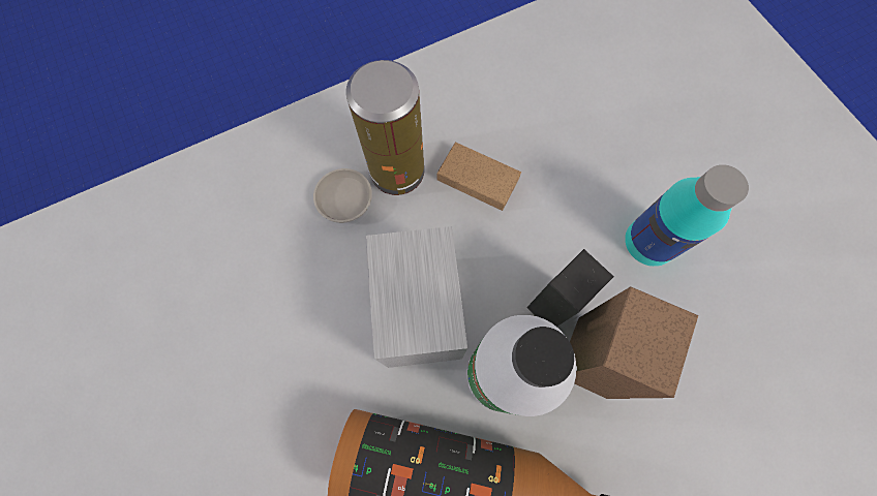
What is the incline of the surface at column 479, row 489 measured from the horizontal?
about 5 deg
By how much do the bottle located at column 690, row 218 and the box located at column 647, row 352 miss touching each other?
about 7 centimetres
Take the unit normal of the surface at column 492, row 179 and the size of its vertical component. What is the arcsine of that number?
about 90 deg
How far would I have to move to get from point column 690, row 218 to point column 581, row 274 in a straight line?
about 9 centimetres
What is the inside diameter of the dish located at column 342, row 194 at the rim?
about 5 centimetres
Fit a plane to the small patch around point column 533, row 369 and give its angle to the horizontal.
about 0 deg
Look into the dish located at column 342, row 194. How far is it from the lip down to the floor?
about 1 centimetre
